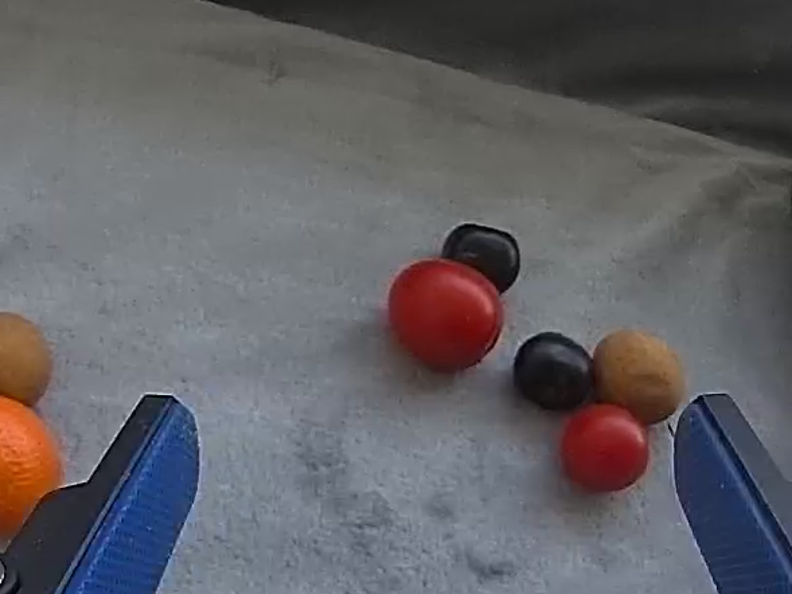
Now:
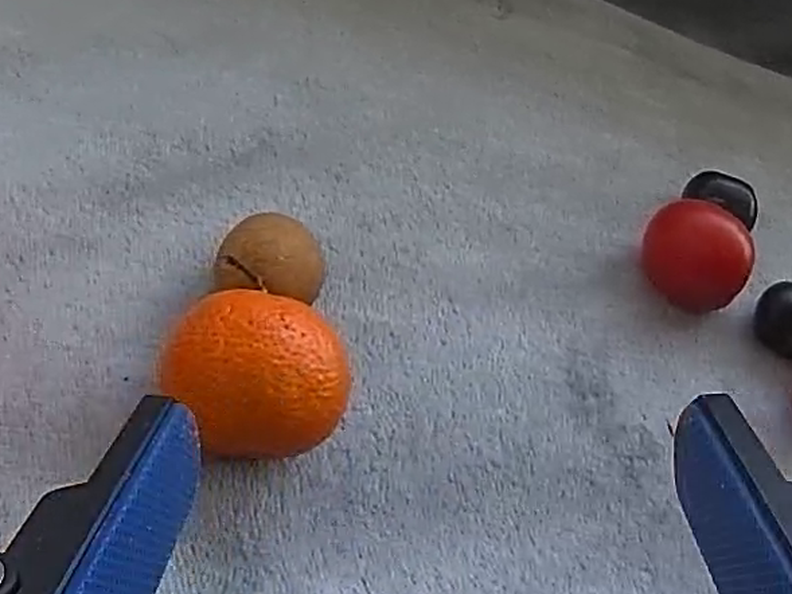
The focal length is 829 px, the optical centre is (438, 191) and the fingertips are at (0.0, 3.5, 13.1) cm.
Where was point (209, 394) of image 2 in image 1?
out of view
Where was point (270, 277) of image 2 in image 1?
out of view
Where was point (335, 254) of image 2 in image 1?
[74, 342]
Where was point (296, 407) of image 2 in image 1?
out of view
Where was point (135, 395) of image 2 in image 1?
out of view
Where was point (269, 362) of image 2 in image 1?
out of view
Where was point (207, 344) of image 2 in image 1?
out of view
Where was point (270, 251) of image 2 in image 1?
out of view
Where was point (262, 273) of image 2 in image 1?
out of view
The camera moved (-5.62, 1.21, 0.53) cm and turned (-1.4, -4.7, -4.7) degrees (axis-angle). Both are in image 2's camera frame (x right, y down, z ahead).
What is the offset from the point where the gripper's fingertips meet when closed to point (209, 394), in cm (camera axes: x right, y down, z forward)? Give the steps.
Match in image 1: out of view, so can't triangulate
Estimated depth ≈ 14.4 cm
Right of the camera ≈ -4.2 cm
Down from the camera ≈ 3.7 cm
Offset = (right, down, depth) - fingertips = (-4.2, 3.7, 14.4) - (0.0, 3.5, 13.1) = (-4.2, 0.2, 1.3) cm
Would closing now pinch that exact spot? maybe
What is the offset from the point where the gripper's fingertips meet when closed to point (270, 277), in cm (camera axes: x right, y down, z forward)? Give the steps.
Match in image 1: out of view, so can't triangulate
Estimated depth ≈ 17.1 cm
Right of the camera = (x - centre x) × depth / focal length = (270 - 438) × 17.1 / 829 = -3.5 cm
Down from the camera = (y - centre y) × depth / focal length = (277 - 191) × 17.1 / 829 = 1.8 cm
Offset = (right, down, depth) - fingertips = (-3.5, 1.8, 17.1) - (0.0, 3.5, 13.1) = (-3.5, -1.7, 4.0) cm
Would closing now pinch that exact spot? no
